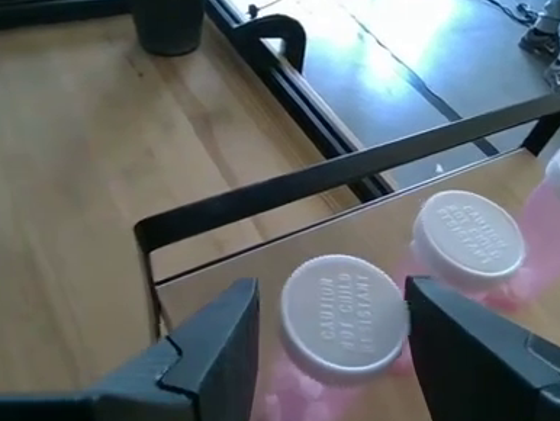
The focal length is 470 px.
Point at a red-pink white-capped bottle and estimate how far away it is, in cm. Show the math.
Position in the image: (341, 305)
Edges: (284, 347), (389, 366)
Span in the image = √((389 - 284)² + (366 - 347)²) = 107 px
True span ≈ 2.1 cm
Distance = focal length · true span / span in the image = 470 · 2.1 / 107 = 9.2 cm
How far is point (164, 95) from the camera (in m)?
0.45
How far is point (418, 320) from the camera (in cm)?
9.7
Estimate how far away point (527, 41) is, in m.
2.51
